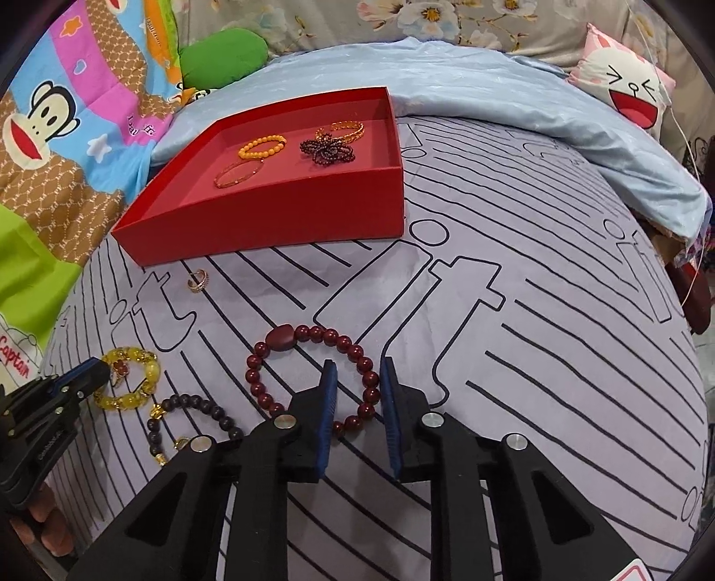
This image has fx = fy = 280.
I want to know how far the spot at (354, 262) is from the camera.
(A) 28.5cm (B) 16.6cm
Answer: B
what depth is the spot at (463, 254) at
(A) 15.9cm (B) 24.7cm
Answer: A
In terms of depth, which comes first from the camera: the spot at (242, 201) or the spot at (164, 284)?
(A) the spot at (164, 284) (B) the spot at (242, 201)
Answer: B
